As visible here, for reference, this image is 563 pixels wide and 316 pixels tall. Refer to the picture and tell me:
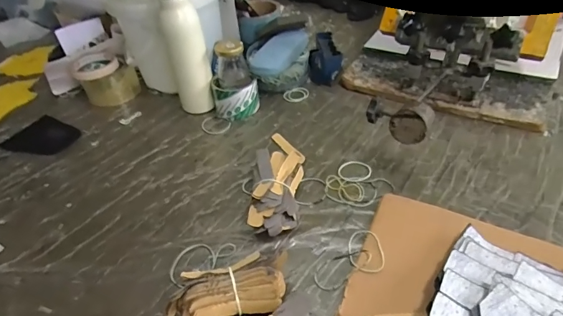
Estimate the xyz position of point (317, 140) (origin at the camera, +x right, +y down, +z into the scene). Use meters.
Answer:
(0.059, -0.029, 0.638)

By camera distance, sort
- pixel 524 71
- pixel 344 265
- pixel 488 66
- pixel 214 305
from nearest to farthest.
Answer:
pixel 214 305 < pixel 344 265 < pixel 488 66 < pixel 524 71

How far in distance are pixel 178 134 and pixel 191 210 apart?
7.25 inches

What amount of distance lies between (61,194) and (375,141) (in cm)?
48.7

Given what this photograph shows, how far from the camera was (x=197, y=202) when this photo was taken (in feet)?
1.810

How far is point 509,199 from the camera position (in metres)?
0.501

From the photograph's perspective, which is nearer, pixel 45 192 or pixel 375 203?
pixel 375 203

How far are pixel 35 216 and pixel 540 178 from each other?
2.311ft

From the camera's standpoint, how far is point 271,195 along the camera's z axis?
48.5 cm

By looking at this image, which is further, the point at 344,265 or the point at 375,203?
the point at 375,203

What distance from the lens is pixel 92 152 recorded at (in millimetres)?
654

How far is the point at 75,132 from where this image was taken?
0.699 meters

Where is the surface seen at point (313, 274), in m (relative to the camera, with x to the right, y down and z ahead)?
(0.037, 0.135, 0.449)

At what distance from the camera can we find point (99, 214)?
21.46 inches

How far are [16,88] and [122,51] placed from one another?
24.9 centimetres

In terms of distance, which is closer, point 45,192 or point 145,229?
point 145,229

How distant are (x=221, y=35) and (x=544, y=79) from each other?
59.4 cm

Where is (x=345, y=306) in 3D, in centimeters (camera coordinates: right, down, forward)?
(6.7, 15.6, 40.5)

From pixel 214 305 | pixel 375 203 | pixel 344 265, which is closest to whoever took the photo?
pixel 214 305

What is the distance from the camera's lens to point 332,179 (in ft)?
1.839

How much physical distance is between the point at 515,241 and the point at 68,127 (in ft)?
2.391

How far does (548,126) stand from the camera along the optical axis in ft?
1.948

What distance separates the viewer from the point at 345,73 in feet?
2.455
